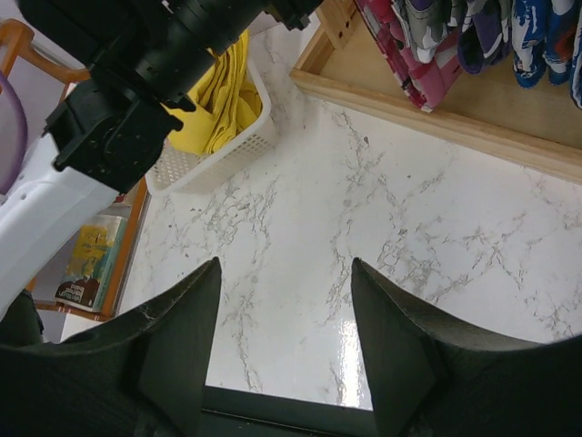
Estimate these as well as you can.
Going straight from the surface at <235, 287> to the surface at <317, 399> covers 22 cm.
From the camera's viewpoint, the closer of the surface at <413, 340> and the surface at <296, 289> is the surface at <413, 340>.
The distance from the camera to the surface at <276, 176> is 63 cm.
Weighing the surface at <235, 287> against the surface at <260, 52> for camera distance, the nearer is the surface at <235, 287>.
The additional distance from the camera to the surface at <168, 191>, beyond the surface at <317, 399>, is 12 cm.
The actual distance between the surface at <260, 52> and the surface at <276, 176> is close to 30 cm.
